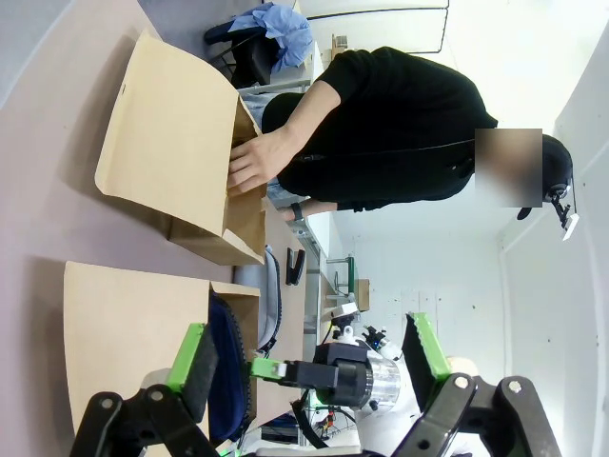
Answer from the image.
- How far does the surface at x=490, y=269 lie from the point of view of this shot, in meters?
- Roughly 3.389 meters
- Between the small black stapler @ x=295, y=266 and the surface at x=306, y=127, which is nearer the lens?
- The surface at x=306, y=127
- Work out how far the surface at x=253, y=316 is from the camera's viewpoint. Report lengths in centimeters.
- Roughly 59.0 centimeters
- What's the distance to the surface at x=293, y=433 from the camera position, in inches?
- Roughly 84.6 inches
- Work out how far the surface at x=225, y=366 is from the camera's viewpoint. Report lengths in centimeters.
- Roughly 43.3 centimeters
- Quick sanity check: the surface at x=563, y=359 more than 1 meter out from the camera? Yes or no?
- Yes
